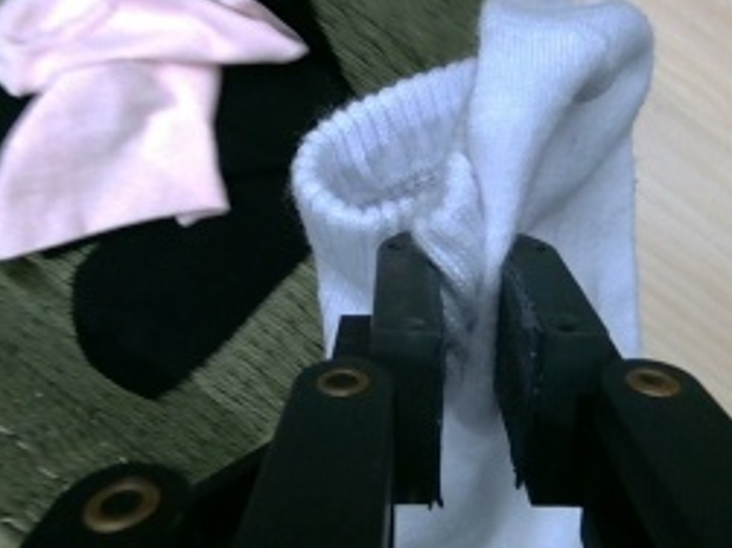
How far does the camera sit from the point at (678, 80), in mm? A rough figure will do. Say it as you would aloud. Three hundred twenty-four millimetres
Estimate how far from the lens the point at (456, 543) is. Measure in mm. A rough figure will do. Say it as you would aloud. One hundred twenty-three millimetres
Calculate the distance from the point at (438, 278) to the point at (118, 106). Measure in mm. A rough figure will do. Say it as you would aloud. Two hundred fifty-six millimetres
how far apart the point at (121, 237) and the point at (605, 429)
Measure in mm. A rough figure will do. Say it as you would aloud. Three hundred three millimetres
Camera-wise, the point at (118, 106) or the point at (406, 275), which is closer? The point at (406, 275)
